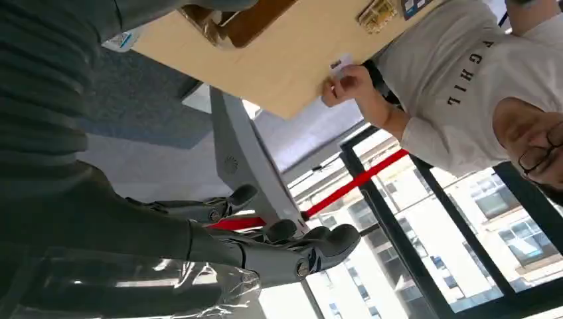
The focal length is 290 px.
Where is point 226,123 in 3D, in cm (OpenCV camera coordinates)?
(-28.4, -19.8, 148.1)

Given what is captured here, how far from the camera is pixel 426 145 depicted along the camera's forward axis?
2.645 ft

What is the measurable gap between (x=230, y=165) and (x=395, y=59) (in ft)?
2.94

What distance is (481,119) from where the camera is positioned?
746mm

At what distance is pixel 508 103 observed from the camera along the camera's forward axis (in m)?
0.71

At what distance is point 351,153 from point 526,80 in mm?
2902

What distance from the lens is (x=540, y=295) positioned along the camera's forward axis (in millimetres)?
2475

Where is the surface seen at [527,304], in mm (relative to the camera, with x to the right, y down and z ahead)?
(2159, 1251, 2505)

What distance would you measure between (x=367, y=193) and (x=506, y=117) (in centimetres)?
274.8

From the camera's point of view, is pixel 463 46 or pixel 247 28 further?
pixel 463 46

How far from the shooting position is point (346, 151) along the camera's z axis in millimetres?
3600

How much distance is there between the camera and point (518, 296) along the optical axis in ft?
8.35

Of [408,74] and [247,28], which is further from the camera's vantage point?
[408,74]

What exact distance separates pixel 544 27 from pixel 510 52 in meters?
0.09

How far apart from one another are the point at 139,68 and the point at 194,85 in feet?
1.01

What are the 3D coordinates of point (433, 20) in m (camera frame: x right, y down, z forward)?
(0.444, -0.413, 0.834)

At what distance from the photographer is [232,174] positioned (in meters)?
1.45

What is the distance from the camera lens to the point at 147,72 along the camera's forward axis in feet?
4.45

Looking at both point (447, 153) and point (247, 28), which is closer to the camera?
point (247, 28)

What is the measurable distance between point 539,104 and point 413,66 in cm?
32.1

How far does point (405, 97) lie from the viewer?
0.91 m
